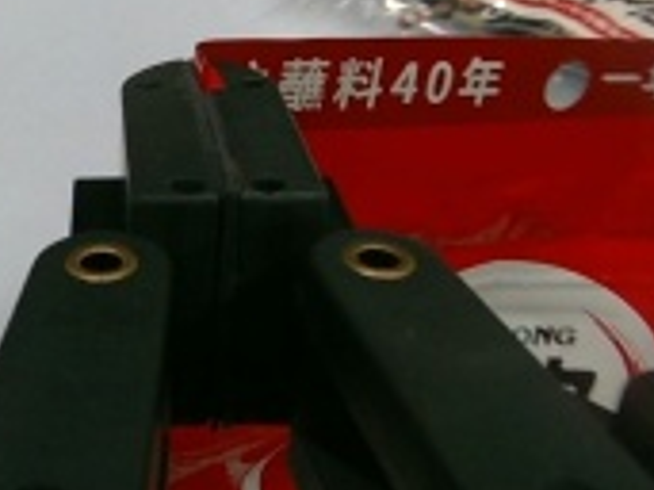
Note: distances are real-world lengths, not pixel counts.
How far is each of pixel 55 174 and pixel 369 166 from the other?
0.602 ft

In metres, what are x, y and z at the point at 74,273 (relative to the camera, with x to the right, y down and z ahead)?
(-0.023, 0.003, 0.074)

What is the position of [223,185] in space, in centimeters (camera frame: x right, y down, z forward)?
(-1.1, -0.6, 8.8)

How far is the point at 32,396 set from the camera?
5.9cm

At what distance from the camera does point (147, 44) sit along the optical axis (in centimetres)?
34.2

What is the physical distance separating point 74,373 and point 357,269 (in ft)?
0.10

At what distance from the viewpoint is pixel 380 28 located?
1.182 feet

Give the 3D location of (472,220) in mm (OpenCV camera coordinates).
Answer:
(26, -5, 165)

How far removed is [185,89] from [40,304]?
0.05 meters

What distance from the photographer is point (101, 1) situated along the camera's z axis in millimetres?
349

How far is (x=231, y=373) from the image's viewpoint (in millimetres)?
93

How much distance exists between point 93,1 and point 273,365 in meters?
0.30

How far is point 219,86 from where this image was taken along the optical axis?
0.383ft

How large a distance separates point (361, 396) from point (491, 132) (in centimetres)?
9.8

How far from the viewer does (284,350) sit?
0.304 feet

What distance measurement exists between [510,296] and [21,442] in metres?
0.12

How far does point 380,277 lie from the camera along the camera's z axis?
7.9cm

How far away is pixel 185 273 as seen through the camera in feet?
0.29
